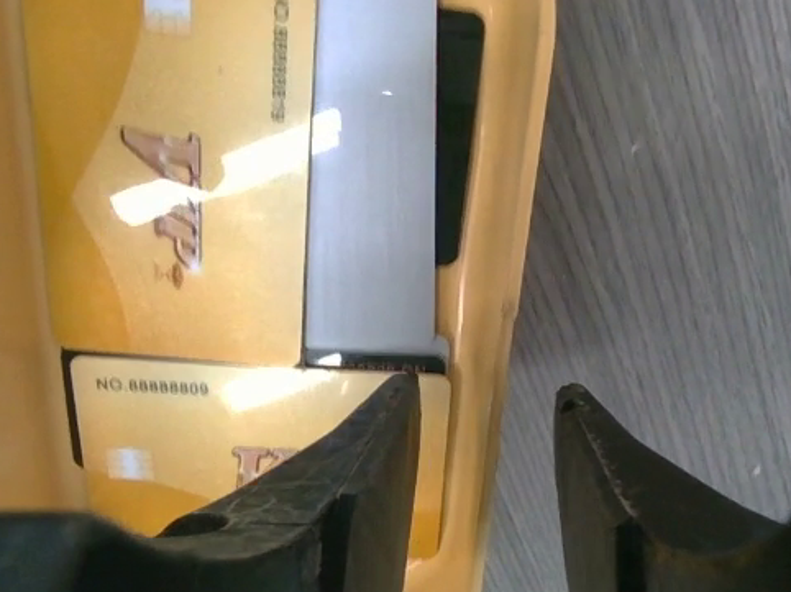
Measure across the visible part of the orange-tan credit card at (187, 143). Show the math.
Actual size ≈ 5.3 cm
Edges: (35, 137), (307, 148)
Size in pixels = √((307 - 35)² + (148 - 137)²) = 272 px
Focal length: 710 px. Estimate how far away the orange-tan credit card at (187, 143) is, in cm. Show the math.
Depth = focal length · actual size / size in pixels = 710 · 5.3 / 272 = 13.8 cm
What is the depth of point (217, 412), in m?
0.16
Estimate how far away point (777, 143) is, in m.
0.16
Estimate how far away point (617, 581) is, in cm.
7.5
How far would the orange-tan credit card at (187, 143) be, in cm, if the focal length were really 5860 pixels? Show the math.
Depth = focal length · actual size / size in pixels = 5860 · 5.3 / 272 = 114.2 cm
